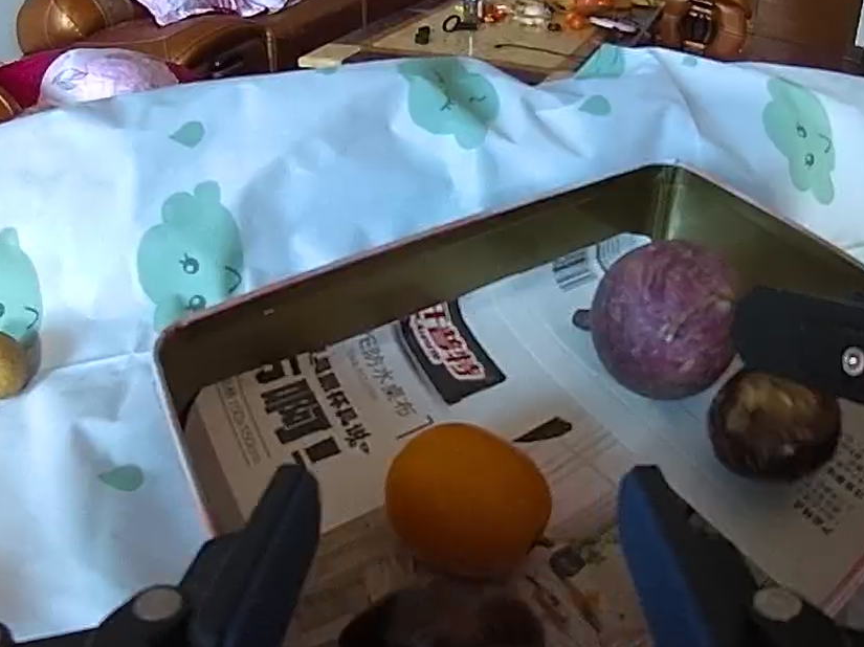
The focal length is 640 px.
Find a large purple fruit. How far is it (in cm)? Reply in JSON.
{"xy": [668, 318], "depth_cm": 17.0}
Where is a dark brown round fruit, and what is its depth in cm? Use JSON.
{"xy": [771, 424], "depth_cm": 16.0}
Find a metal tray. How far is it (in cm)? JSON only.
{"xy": [400, 251], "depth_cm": 19.1}
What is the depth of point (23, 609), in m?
0.131
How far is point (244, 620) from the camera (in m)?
0.073
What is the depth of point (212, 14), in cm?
195.6
